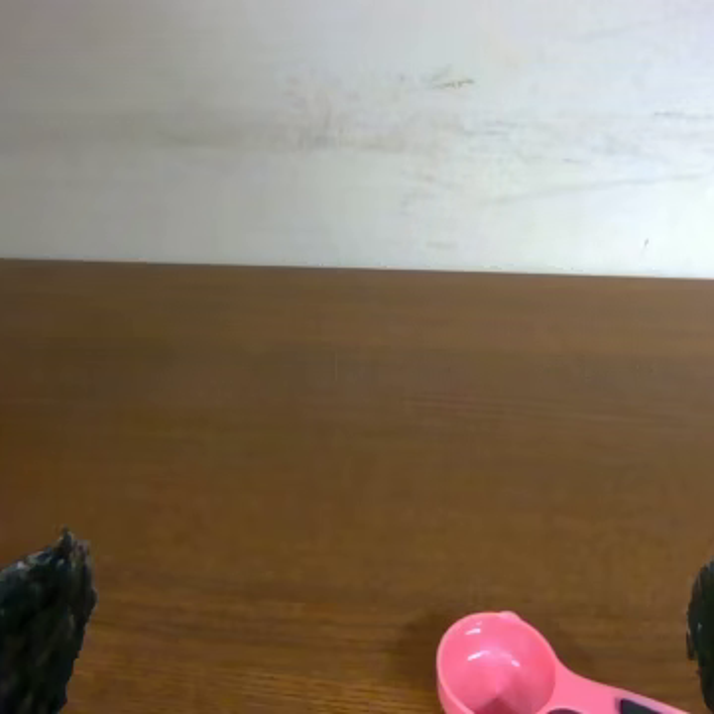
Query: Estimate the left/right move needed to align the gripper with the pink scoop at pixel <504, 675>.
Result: About 1.6 inches to the right, I think.
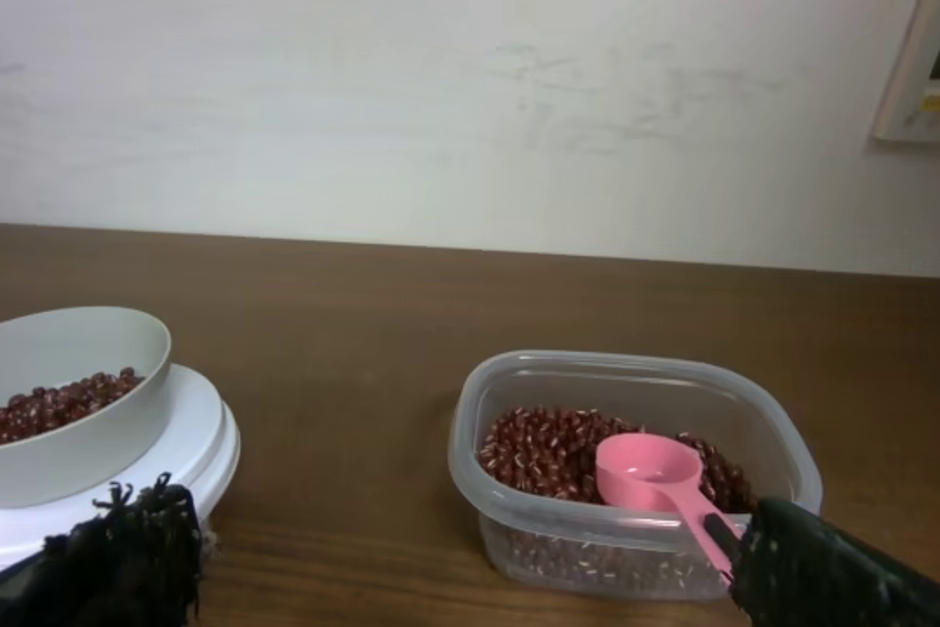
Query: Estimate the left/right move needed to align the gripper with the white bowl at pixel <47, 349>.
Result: About 9.7 inches to the left, I think.
